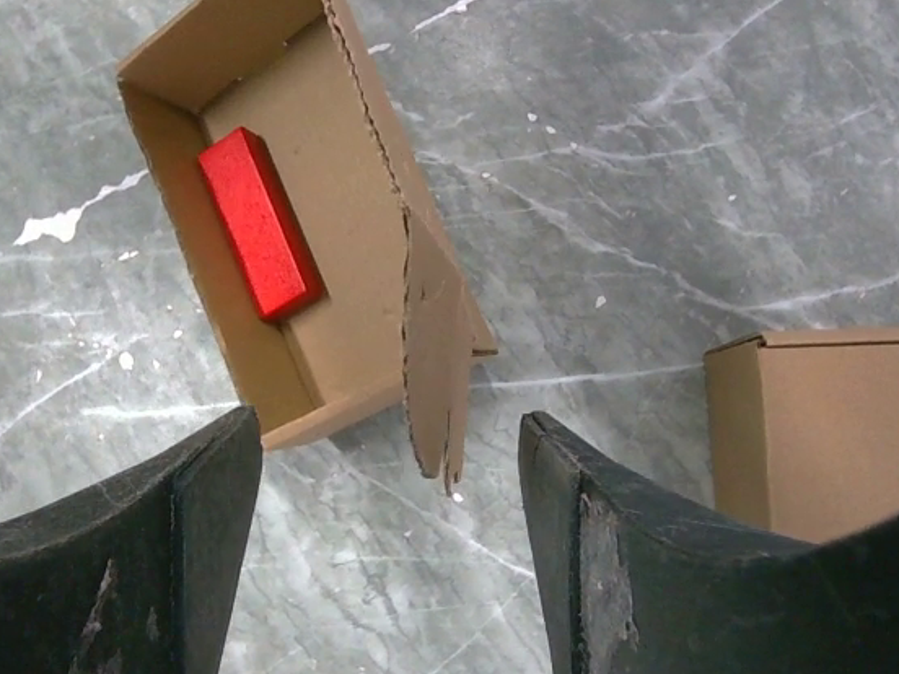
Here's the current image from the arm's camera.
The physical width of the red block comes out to 3.0cm.
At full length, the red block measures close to 8.8cm.
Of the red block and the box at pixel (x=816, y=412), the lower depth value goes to the box.
